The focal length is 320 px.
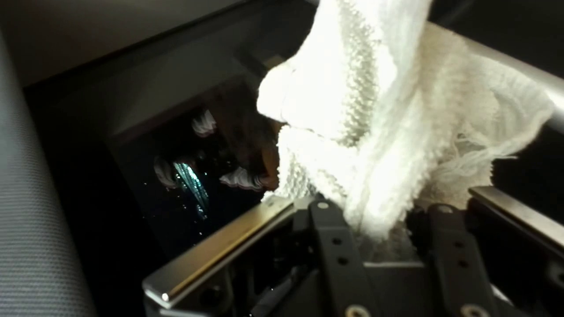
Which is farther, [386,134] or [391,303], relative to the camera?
[386,134]

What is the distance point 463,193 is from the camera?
0.13m

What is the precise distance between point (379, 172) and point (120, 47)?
2.113ft

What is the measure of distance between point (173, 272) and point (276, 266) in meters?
0.04

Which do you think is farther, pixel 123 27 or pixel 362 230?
pixel 123 27

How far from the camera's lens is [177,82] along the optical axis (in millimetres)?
611

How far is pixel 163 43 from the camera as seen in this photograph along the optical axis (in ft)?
2.09

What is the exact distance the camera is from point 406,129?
0.390 feet

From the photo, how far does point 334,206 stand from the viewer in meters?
0.12

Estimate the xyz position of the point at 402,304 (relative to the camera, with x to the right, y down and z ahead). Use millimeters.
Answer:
(31, 37, 82)

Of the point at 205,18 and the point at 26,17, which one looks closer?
the point at 26,17

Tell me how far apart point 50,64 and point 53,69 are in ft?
0.03

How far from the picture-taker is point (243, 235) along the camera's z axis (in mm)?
105

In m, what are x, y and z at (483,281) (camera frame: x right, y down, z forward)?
(0.049, 0.030, 0.079)

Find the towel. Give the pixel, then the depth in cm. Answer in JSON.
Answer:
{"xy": [365, 115], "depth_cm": 12.3}

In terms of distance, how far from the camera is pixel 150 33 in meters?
0.62

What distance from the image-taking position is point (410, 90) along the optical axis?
11.8 cm

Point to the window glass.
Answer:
(176,211)

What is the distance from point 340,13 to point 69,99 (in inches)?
24.02
